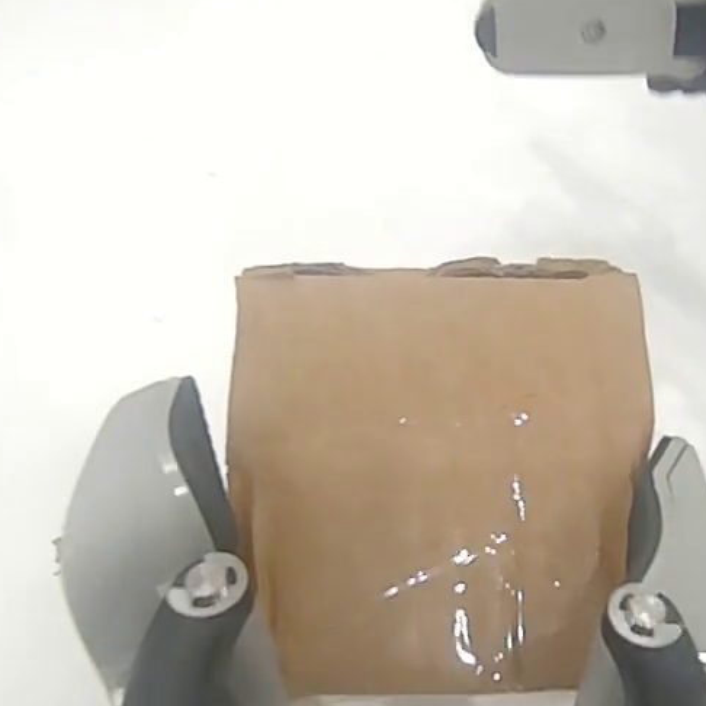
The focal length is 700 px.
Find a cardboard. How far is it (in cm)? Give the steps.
Location: (439, 442)
Edge pixels: (435, 270), (446, 691)
Apparent size = sqrt((446 - 435)^2 + (691 - 270)^2) = 421 px
Actual size ≈ 7.7 cm
Distance from the camera = focal length * actual size / apparent size = 700 * 7.7 / 421 = 12.8 cm
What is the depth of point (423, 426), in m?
0.12
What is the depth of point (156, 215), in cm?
27.9
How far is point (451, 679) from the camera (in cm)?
12.0
